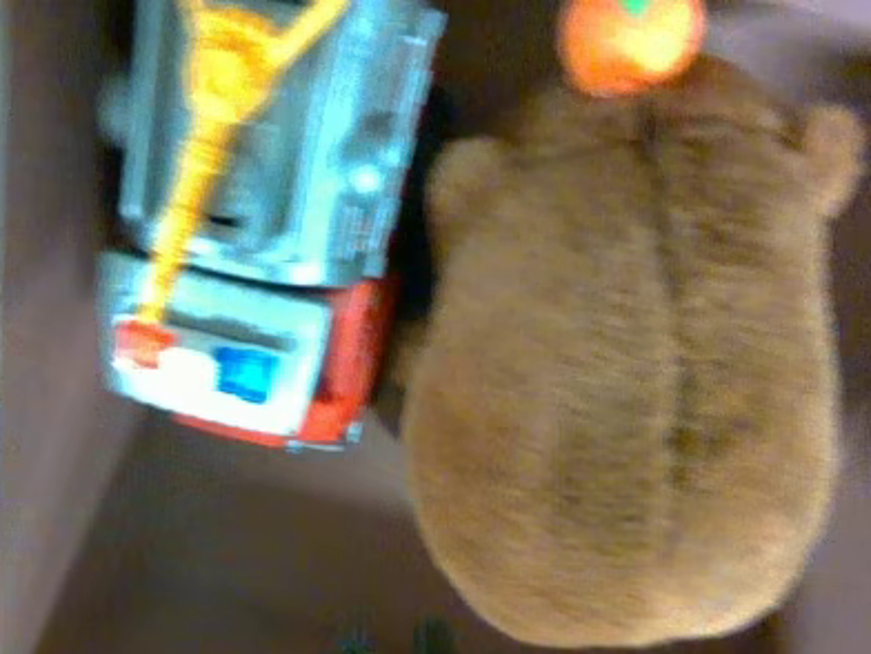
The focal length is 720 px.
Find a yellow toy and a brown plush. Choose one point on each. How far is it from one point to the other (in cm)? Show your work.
Yellow toy: at (241, 52), depth ≈ 10.2 cm
Brown plush: at (616, 357), depth ≈ 10.9 cm
Difference in the image plane ≈ 7.0 cm
Depth difference = 10.9 − 10.2 = 0.7 cm
Straight-line distance = √(difference in the image plane² + depth difference²) = √(7.0² + 0.7²) = 7.0 cm
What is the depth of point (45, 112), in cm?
11.5
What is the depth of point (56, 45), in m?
0.113
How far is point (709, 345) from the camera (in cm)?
10.4
